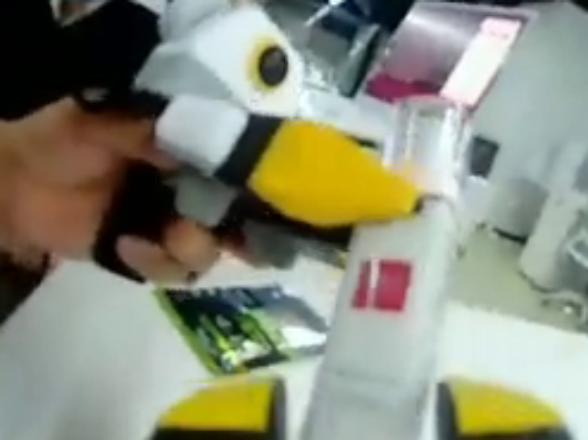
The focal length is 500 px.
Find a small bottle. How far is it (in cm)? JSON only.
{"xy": [360, 429], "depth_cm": 10.3}
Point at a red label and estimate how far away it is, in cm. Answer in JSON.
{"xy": [382, 286], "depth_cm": 12.8}
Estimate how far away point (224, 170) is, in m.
0.151
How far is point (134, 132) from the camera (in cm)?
17.9
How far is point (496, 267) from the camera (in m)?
3.802
